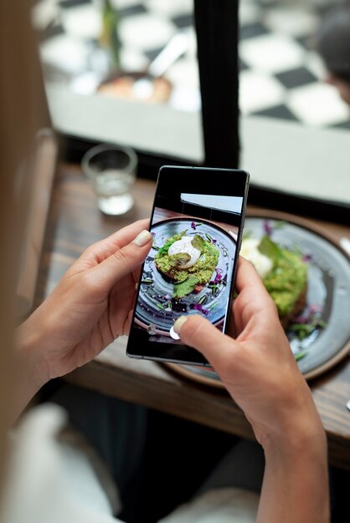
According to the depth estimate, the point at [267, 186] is 95.3 cm from the camera.
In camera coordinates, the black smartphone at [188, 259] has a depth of 71.5 cm.
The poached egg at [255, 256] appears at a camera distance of 83.4 cm.
